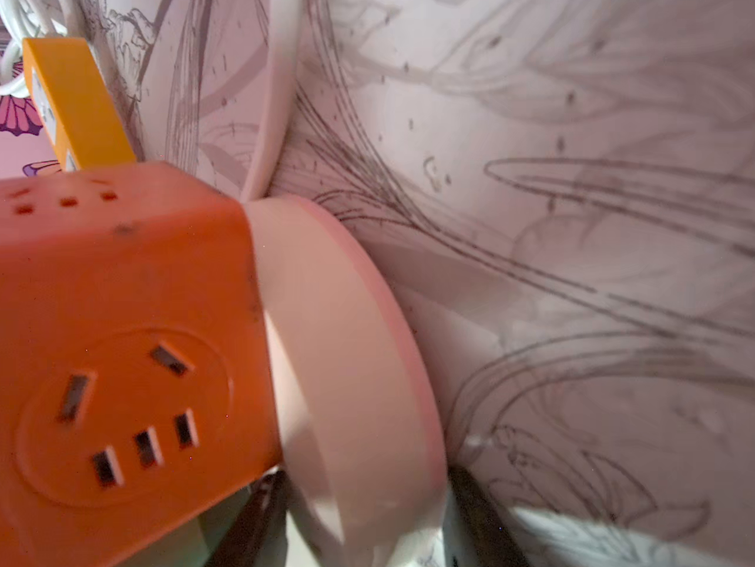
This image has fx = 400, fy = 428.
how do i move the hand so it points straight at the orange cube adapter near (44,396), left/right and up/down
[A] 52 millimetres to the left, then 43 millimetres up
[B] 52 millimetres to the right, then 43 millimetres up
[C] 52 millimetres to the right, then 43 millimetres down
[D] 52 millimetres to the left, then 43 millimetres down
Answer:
[A]
